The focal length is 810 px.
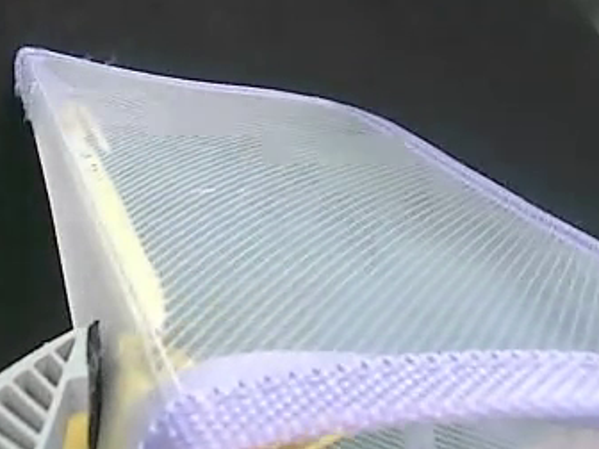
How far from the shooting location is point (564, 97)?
0.402 meters

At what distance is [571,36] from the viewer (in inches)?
16.27

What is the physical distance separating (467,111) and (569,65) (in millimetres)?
69

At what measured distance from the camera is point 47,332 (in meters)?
0.262

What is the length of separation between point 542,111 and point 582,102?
0.026m

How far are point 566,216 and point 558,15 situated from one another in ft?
0.333

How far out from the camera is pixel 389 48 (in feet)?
1.182

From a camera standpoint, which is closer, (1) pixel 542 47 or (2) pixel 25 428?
(2) pixel 25 428

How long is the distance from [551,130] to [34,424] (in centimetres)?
33.2

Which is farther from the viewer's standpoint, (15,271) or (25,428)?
(15,271)

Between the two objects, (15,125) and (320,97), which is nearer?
(15,125)

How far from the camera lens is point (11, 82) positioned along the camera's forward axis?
274 mm

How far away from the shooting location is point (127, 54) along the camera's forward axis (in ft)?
0.982

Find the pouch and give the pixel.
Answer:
(348, 277)

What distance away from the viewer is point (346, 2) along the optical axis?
1.163 feet

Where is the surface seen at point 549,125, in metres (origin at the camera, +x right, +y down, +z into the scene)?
(0.114, -0.046, 0.393)

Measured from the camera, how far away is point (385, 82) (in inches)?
13.98

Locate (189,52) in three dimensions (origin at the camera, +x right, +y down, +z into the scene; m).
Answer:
(-0.042, -0.067, 0.312)
